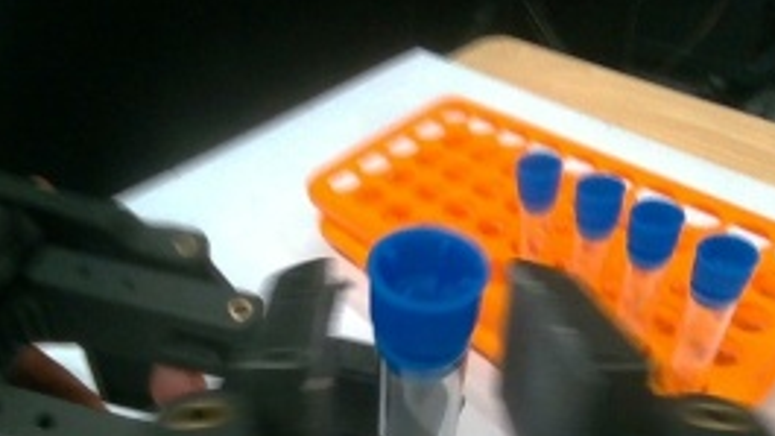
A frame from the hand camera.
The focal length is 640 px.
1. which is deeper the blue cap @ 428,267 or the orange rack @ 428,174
orange rack
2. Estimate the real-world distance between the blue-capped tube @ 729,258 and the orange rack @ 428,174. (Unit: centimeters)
19.1
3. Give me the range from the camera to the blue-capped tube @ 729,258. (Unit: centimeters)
18.1
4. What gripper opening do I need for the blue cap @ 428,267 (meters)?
0.011
